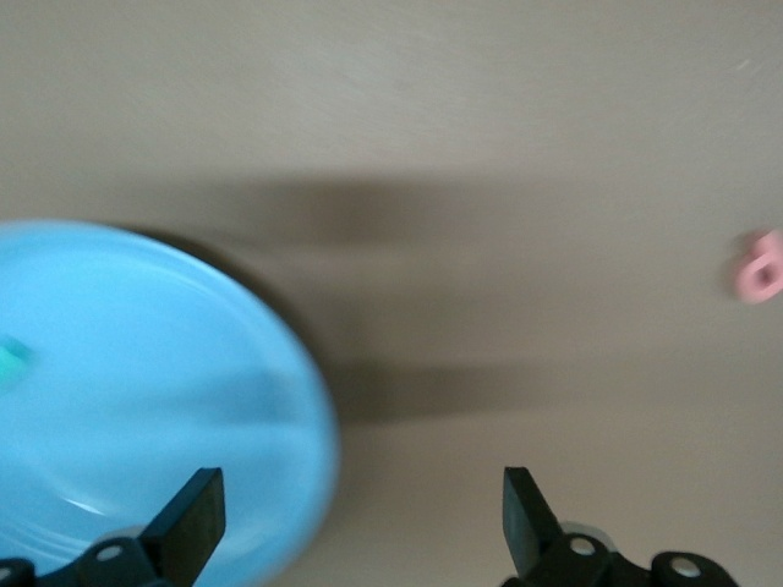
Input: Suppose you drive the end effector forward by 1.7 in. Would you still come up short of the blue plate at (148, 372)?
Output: Yes.
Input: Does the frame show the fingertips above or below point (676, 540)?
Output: Above.
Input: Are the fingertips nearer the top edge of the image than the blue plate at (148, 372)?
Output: No.
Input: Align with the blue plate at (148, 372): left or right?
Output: Left.
